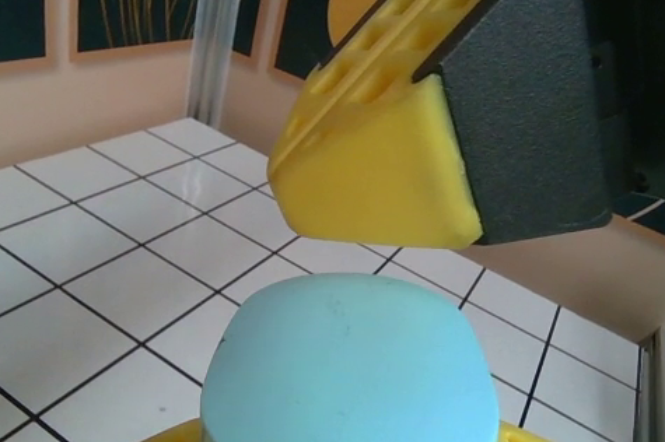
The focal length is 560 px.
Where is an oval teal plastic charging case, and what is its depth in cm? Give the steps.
Location: (350, 409)
Edges: (203, 429), (497, 429)
Span in the image = 497 - 203 = 294 px
True span ≈ 3.5 cm
Depth = focal length · true span / span in the image = 560 · 3.5 / 294 = 6.7 cm
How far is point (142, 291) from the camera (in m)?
0.509
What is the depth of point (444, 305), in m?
0.088
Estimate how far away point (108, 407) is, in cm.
40.0
